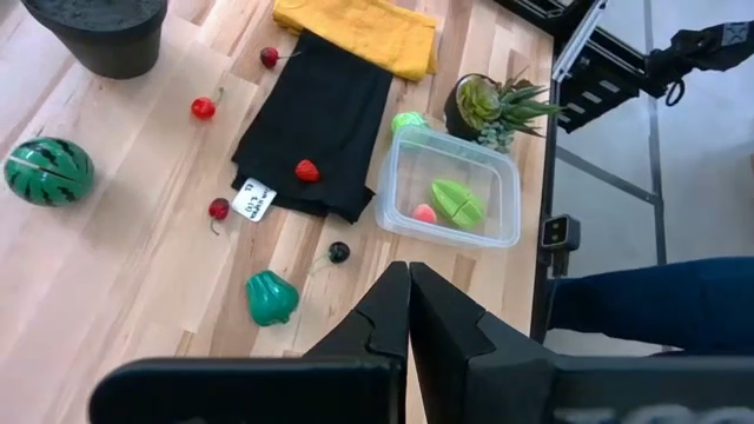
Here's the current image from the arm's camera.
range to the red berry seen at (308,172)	18 in
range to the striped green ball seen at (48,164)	13 in
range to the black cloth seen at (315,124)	19 in
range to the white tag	17 in
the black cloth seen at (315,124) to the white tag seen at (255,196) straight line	5 in
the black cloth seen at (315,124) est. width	6 in
